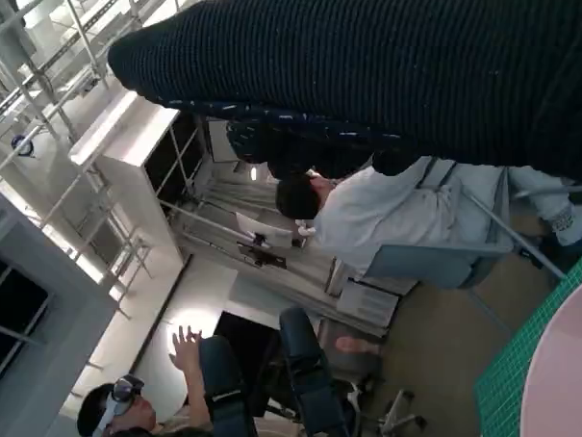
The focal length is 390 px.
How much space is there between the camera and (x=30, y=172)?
258.9 centimetres

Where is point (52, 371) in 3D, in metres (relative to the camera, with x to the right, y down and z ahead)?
(-1.917, 1.225, 3.098)

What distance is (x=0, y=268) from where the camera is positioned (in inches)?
111.32

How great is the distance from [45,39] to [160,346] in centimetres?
317.5

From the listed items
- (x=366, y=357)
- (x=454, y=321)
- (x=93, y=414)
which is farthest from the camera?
(x=366, y=357)

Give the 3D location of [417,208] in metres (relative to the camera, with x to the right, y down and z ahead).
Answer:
(0.447, -0.036, 1.362)

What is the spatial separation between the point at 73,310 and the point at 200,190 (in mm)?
2306

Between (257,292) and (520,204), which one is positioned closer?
(520,204)

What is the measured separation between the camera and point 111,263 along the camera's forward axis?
159.25 inches

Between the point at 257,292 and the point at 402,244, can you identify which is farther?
the point at 257,292

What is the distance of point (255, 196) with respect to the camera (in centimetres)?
508.5

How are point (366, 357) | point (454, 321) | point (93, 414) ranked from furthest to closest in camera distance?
1. point (366, 357)
2. point (454, 321)
3. point (93, 414)

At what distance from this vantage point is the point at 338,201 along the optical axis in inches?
55.99

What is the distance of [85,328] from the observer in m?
3.33

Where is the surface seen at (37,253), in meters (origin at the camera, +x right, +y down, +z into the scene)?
(-1.827, 0.252, 2.764)

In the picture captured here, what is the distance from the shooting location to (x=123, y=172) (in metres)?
3.28

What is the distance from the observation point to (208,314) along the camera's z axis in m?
4.51

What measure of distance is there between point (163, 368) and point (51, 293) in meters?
1.57

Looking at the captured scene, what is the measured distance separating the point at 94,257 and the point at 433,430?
10.368 feet

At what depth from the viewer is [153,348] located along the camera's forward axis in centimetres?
434.4

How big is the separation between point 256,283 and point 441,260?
3.50 metres

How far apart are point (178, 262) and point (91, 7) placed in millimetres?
2778

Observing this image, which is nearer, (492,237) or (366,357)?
(492,237)
